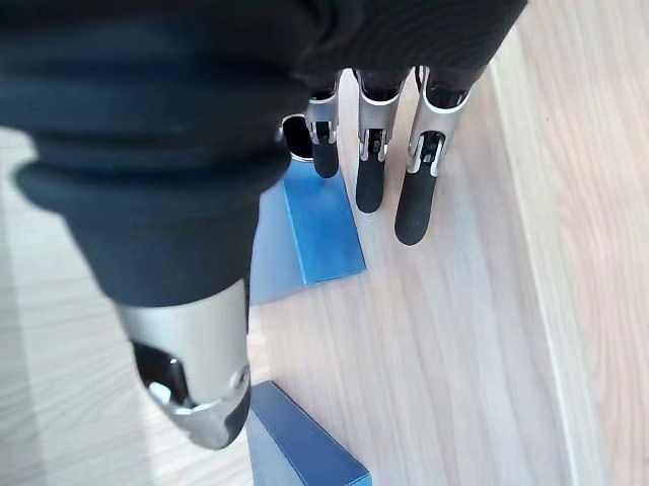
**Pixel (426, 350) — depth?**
15.5 centimetres

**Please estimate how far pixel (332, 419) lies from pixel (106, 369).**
26.1 centimetres

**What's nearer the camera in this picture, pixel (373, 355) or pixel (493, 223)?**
Pixel (493, 223)

